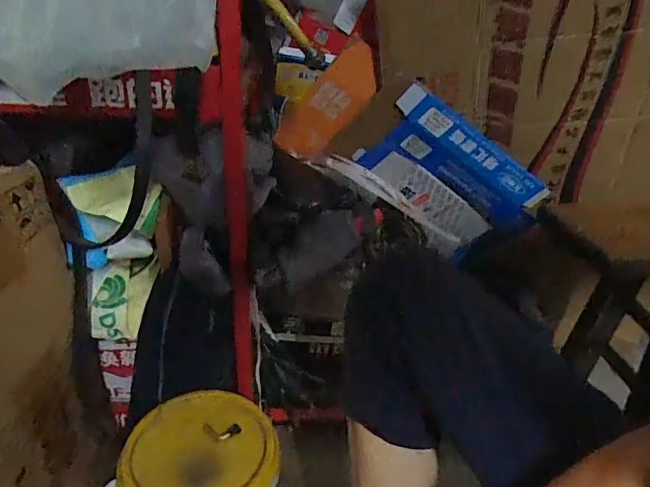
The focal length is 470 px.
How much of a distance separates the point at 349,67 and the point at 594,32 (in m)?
0.31

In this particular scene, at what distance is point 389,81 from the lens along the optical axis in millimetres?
671

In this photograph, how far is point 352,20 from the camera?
67.9 centimetres

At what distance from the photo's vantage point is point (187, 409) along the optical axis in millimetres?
579

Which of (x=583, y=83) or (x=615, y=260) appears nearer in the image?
(x=583, y=83)

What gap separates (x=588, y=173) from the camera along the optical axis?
2.273 ft

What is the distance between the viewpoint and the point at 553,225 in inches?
29.30

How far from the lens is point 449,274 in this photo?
0.77 meters

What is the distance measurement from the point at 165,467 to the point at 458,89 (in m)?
0.67

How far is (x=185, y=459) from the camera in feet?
1.73

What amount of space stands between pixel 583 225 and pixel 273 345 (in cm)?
51.3

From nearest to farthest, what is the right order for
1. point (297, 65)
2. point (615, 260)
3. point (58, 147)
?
point (58, 147), point (297, 65), point (615, 260)

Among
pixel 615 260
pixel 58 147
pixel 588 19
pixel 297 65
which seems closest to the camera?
pixel 58 147

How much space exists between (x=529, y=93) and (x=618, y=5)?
0.14m

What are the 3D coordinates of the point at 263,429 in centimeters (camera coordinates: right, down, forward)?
(-7.4, 22.3, 56.0)

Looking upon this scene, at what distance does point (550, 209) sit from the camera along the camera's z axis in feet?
2.41

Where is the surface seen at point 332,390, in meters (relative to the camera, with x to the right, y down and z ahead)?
(0.011, 0.235, 0.749)

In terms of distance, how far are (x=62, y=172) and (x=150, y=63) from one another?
0.17m

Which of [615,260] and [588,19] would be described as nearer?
[588,19]

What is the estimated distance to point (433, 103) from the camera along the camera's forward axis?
25.24 inches

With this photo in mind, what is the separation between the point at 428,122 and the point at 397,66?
91 mm

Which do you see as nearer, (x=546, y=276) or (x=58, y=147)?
(x=58, y=147)

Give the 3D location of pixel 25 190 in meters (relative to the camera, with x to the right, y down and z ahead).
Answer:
(-0.296, -0.052, 0.463)
